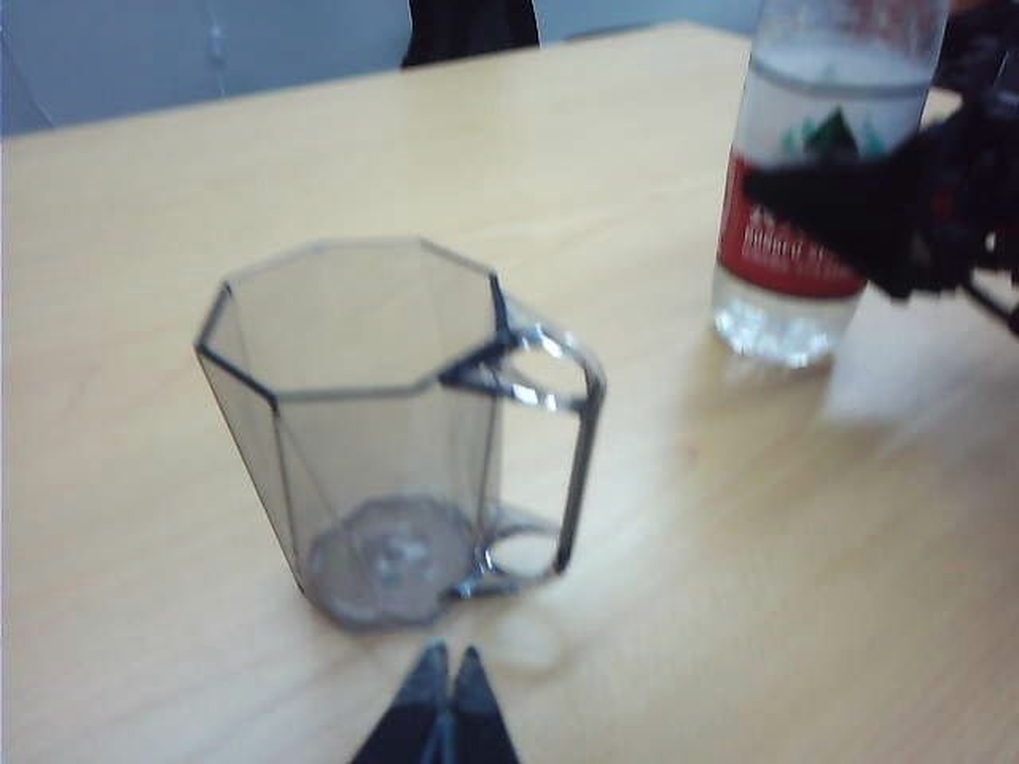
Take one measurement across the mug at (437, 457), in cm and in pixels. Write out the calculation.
Physical size ≈ 11.9 cm
Edge pixels: (350, 241), (492, 592)
Size in pixels = √((492 - 350)² + (592 - 241)²) = 379 px
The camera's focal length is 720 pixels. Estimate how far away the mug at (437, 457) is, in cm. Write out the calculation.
Distance from the camera = focal length × physical size / size in pixels = 720 × 11.9 / 379 = 22.6 cm
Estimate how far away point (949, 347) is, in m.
0.361
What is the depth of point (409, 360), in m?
0.240
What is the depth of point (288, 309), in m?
0.218
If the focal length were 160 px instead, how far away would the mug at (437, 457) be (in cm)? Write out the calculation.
Distance from the camera = focal length × physical size / size in pixels = 160 × 11.9 / 379 = 5.0 cm
